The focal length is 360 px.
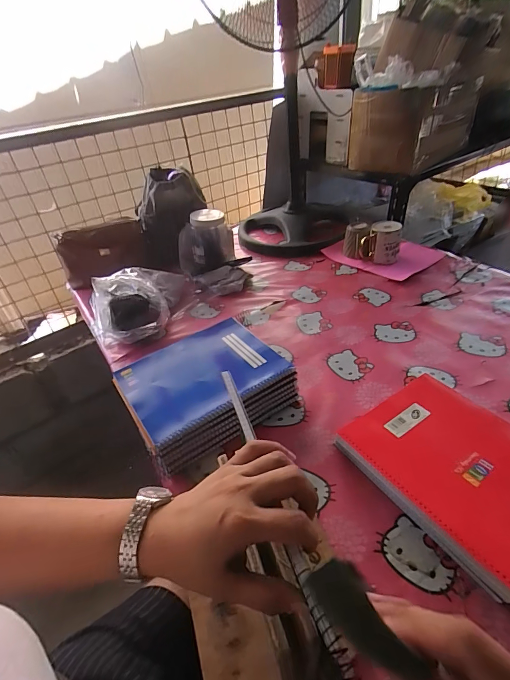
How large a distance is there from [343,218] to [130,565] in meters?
1.176

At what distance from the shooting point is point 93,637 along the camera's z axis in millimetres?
422

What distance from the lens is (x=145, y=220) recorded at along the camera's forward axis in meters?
1.051

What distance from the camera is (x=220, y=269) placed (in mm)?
951

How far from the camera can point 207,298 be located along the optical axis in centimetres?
93.3

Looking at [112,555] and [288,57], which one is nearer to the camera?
[112,555]

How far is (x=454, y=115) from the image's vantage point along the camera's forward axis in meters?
1.043

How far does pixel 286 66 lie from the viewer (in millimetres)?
945

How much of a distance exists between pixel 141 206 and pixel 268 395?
840 millimetres

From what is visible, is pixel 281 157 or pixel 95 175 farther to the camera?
pixel 281 157

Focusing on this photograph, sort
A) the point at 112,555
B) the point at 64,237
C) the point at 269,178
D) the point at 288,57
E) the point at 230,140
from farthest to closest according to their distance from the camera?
1. the point at 269,178
2. the point at 230,140
3. the point at 64,237
4. the point at 288,57
5. the point at 112,555

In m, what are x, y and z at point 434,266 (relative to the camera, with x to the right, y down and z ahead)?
(0.466, -0.190, 0.926)

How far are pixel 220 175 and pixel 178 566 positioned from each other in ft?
4.166

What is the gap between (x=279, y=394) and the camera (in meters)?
0.594

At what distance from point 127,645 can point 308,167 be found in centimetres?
138.9

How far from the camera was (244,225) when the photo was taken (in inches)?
51.11

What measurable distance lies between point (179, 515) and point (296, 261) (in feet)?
2.877

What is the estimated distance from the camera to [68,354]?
121.2 centimetres

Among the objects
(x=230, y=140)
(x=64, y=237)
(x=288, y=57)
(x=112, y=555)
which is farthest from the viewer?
(x=230, y=140)

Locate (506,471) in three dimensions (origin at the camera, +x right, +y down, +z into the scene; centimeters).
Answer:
(31.5, 16.5, 44.5)

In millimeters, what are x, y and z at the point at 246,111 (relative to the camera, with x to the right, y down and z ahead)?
(-31, -780, 1217)

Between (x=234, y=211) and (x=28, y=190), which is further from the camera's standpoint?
(x=234, y=211)

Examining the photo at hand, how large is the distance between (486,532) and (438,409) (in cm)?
17.7
